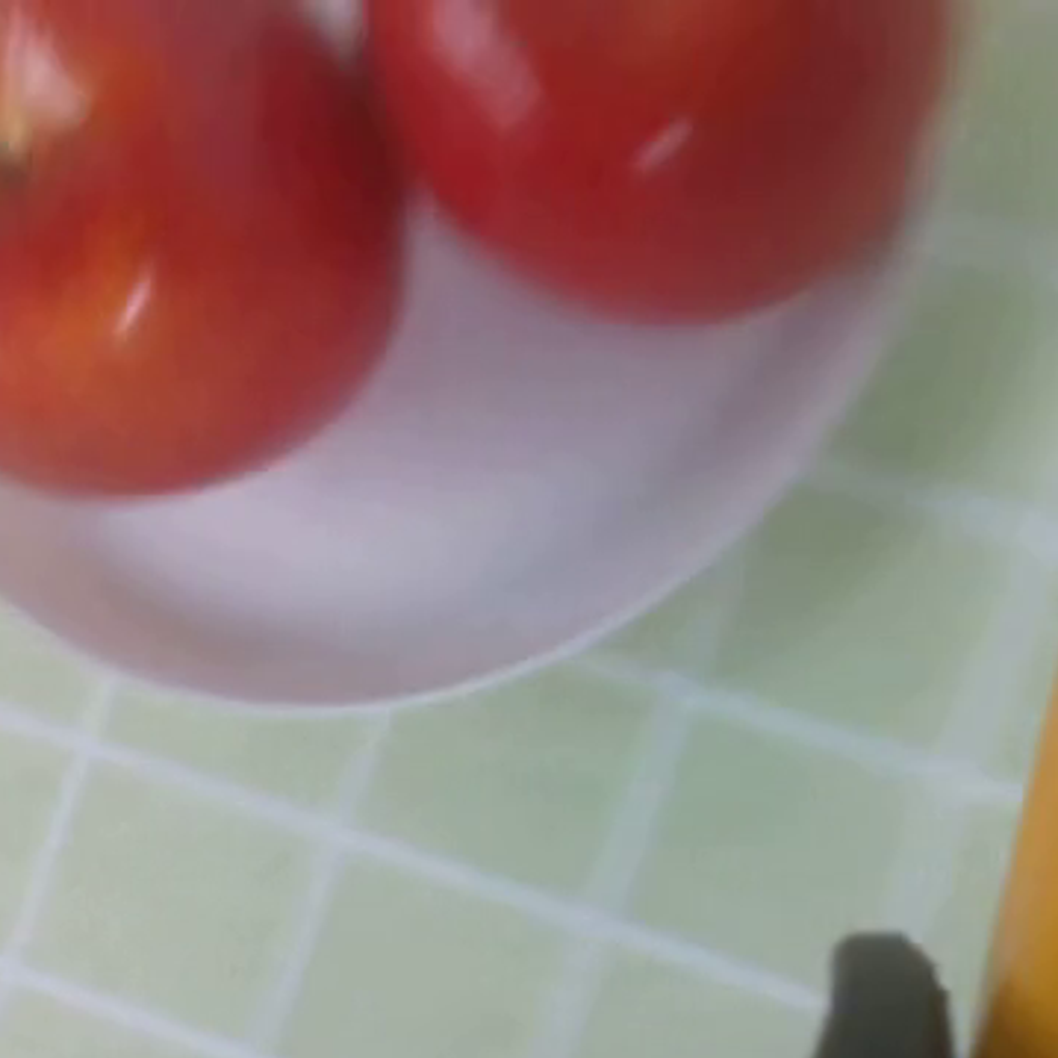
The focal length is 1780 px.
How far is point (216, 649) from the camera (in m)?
0.32
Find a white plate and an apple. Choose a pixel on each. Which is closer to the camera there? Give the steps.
White plate: at (537, 470), depth ~ 31.8 cm
Apple: at (676, 160), depth ~ 23.8 cm
Depths: 23.8 < 31.8
Closer: apple
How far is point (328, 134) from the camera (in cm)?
25.2
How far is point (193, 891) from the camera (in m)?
0.33
